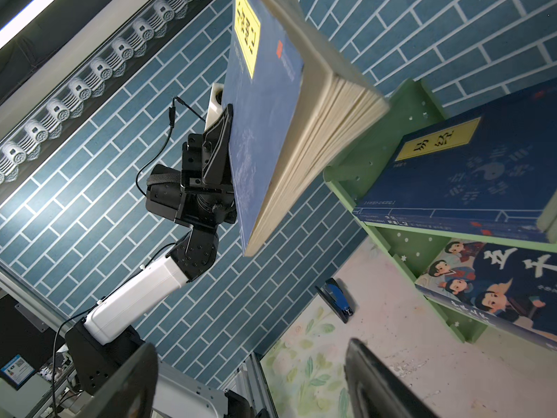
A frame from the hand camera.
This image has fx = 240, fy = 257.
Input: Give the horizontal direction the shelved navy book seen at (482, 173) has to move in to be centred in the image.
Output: Left
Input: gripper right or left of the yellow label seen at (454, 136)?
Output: Left
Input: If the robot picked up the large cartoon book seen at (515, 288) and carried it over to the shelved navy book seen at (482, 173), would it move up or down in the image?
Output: Up
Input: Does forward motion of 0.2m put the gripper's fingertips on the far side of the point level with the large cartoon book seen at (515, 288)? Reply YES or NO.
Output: YES
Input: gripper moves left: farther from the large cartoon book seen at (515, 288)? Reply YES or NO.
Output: YES
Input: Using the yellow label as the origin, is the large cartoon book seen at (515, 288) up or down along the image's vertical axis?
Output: Down
